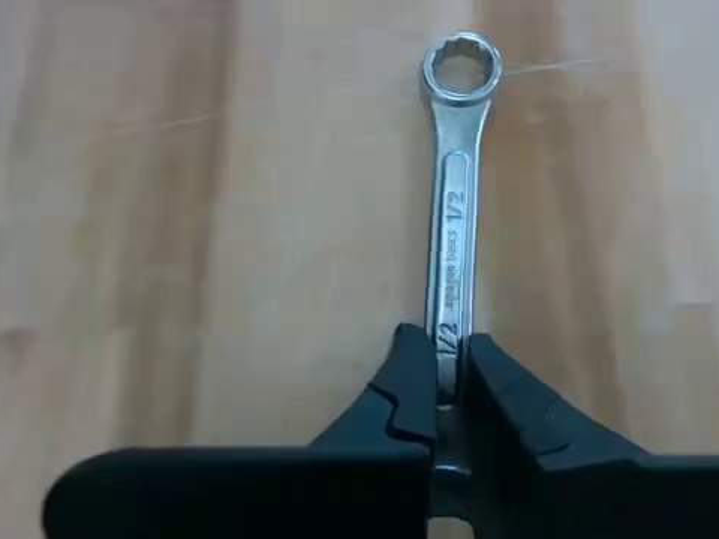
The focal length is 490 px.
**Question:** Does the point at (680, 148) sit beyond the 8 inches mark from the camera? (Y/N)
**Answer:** N

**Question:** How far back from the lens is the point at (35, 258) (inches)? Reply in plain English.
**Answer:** Roughly 4.4 inches.

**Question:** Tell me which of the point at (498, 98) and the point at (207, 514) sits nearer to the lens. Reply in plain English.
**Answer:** the point at (207, 514)

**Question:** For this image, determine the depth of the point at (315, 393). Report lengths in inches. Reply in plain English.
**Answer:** It's 3.9 inches away.

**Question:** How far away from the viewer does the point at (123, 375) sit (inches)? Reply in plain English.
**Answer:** 4.1 inches, roughly.

